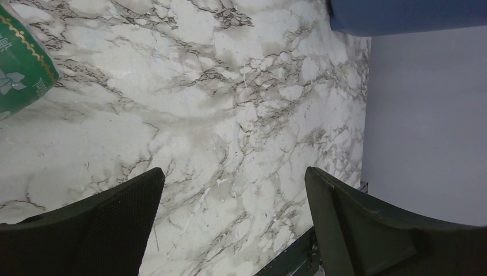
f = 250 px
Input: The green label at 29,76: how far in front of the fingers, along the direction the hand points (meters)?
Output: The green label at 29,76 is 0.023 meters ahead.
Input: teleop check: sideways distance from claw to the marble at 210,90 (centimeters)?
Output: Estimate: 3.2 centimeters left.
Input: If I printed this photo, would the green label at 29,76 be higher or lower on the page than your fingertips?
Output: The green label at 29,76 is higher in the photo.
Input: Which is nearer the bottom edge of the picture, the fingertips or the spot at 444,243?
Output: The spot at 444,243 is nearer the bottom of the picture than the fingertips.
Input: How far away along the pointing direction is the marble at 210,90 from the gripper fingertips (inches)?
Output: The marble at 210,90 is 5.8 inches ahead.
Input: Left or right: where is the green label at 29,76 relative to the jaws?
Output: Easy: left.
